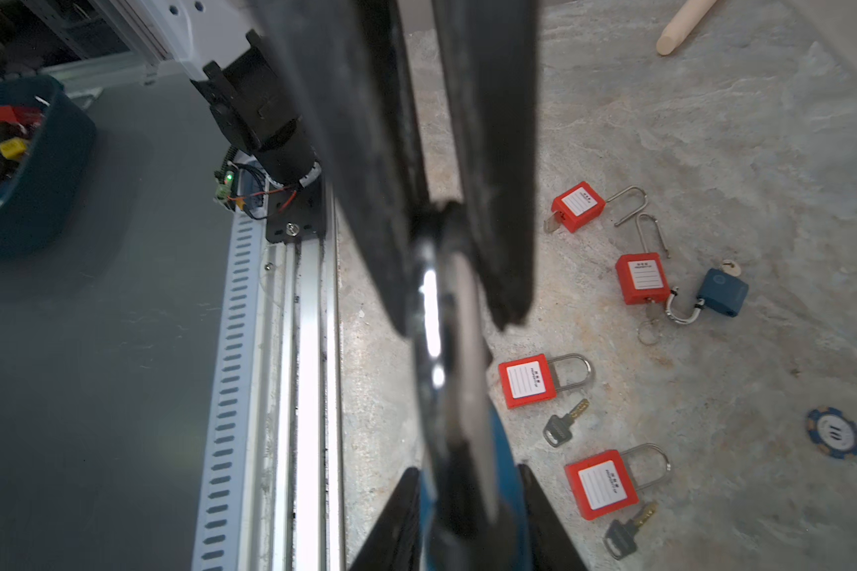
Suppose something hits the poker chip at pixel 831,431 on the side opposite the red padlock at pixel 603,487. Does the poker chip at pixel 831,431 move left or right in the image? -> Left
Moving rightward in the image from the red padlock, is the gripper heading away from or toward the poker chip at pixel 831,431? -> Toward
